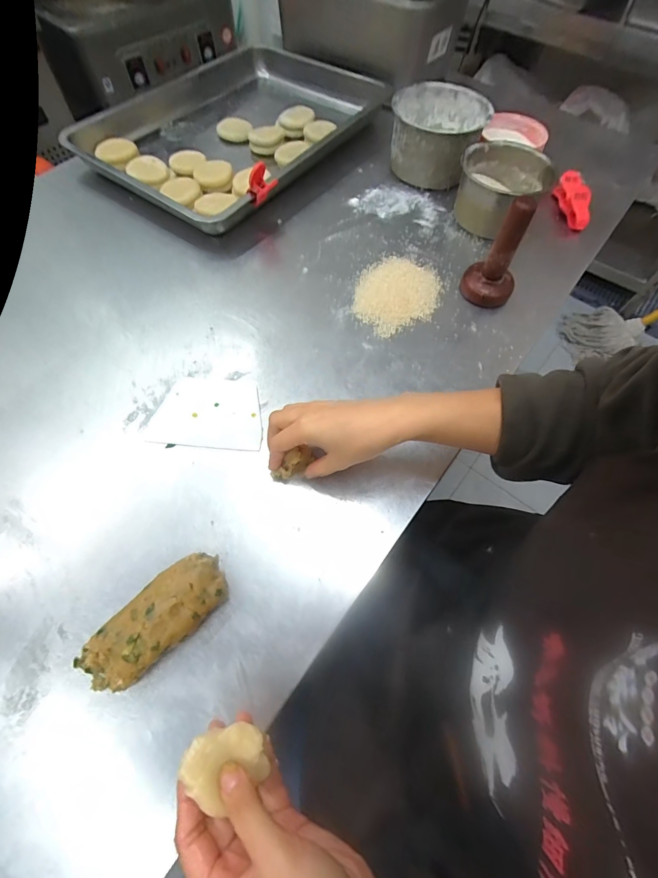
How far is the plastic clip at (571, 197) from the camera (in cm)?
61.0
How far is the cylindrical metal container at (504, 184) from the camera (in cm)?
58.0
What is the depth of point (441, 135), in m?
0.584
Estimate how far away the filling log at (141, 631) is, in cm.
32.9
